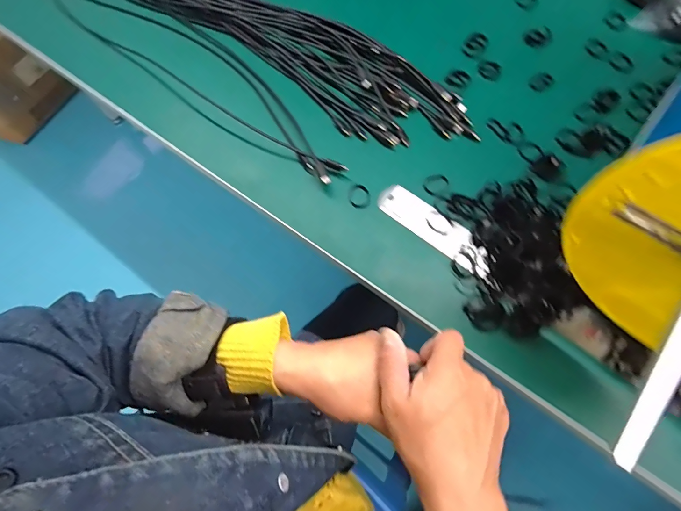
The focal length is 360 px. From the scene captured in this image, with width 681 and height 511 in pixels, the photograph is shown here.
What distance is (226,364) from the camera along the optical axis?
0.893 ft

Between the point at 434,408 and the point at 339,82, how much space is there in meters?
0.409

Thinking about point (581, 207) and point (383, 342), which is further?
point (383, 342)

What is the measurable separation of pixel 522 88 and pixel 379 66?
7.27 inches

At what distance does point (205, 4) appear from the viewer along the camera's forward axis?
0.546m

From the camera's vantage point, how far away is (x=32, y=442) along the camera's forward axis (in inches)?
5.87

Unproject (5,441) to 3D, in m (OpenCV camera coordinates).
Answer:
(-0.135, 0.075, 0.145)

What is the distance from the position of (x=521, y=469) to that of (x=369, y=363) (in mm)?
1166

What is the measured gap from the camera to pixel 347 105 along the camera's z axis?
448 millimetres

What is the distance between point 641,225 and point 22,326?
0.383 meters

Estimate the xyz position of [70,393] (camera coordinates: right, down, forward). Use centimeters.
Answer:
(-16.5, 8.4, 22.0)

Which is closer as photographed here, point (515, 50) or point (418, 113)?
point (418, 113)

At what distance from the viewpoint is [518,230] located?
350mm

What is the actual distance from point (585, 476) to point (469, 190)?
115.2cm

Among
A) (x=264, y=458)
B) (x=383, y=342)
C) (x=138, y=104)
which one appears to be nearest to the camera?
(x=264, y=458)

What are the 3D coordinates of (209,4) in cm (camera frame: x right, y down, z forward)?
(-20.1, -38.5, 54.6)

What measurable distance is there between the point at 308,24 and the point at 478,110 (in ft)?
0.910

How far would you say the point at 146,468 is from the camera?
0.501 feet

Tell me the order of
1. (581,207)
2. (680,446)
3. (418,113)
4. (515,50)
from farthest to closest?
(515,50) > (418,113) > (680,446) > (581,207)

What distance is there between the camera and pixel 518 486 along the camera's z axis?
1079mm

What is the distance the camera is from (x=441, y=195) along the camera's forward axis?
396mm

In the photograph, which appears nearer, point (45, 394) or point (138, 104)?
point (45, 394)

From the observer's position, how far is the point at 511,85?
0.456 meters
